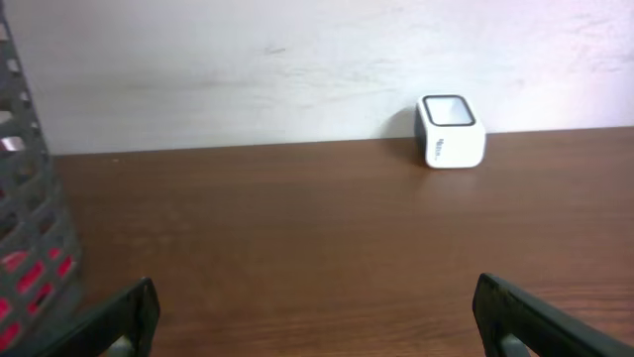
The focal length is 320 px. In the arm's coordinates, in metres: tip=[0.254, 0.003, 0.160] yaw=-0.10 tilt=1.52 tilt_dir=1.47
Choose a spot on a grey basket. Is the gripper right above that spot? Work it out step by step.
Grey basket: pixel (41, 253)
Spot straight below the gripper: below the image
Offset right in the image ≈ -0.224 m
Offset up in the image ≈ 0.126 m
Image right, in the arm's axes = (cos(yaw), sin(yaw)) = (cos(-0.10), sin(-0.10)) = (0.995, -0.100)
Image up, in the arm's axes = (-sin(yaw), cos(yaw)) = (0.100, 0.995)
Move = offset right × image right + offset up × image up = -0.224 × (0.995, -0.100) + 0.126 × (0.100, 0.995) = (-0.210, 0.148) m
Target = tip + move = (0.254, 0.003) + (-0.210, 0.148) = (0.044, 0.151) m
Length of the move = √((-0.210)² + 0.148²) = 0.257 m
Lined up (within 0.02 m)? 0.257 ≥ 0.02, so no
